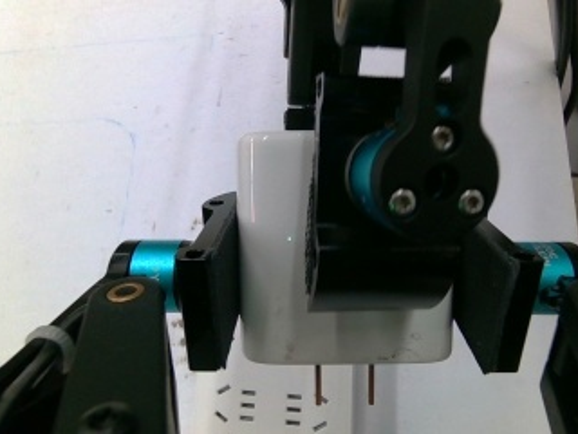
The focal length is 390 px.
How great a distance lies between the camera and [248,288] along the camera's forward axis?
83 mm

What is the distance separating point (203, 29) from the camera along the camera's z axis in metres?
0.320

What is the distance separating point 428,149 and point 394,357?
44mm

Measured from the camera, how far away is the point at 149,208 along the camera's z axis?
287 millimetres

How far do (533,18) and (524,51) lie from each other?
0.092 ft

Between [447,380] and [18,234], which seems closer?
[447,380]

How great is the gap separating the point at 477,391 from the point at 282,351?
188 millimetres

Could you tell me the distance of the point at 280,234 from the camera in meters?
0.081

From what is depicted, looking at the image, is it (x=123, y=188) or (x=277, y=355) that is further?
(x=123, y=188)

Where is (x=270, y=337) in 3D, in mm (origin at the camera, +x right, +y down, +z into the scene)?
(-4, 25, 81)

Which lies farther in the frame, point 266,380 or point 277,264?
point 266,380

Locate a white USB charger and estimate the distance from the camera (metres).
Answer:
[284,299], 0.080 metres

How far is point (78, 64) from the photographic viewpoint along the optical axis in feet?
1.101

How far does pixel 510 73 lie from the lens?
263 millimetres

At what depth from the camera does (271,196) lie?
3.19 inches

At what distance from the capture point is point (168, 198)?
0.286 m

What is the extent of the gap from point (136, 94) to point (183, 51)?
0.051m

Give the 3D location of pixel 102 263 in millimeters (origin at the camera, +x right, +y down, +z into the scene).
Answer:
(-132, 32, 282)
